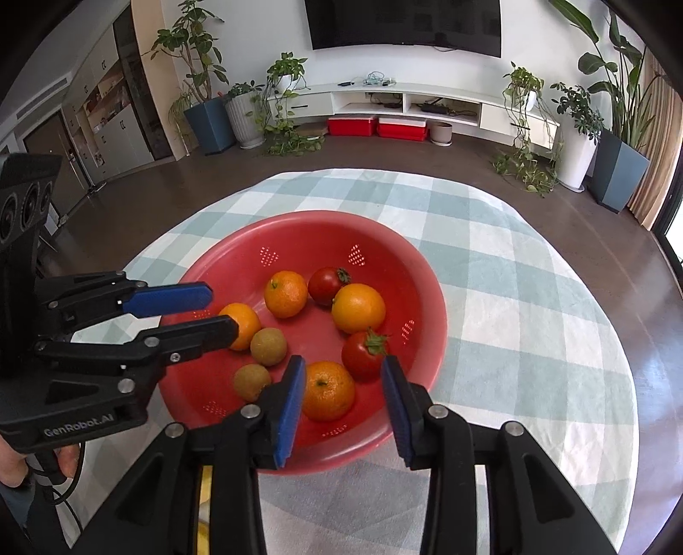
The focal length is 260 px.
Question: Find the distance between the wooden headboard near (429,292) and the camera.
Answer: I can't see the wooden headboard here.

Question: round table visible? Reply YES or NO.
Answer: YES.

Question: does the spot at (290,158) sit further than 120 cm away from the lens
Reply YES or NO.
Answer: YES.

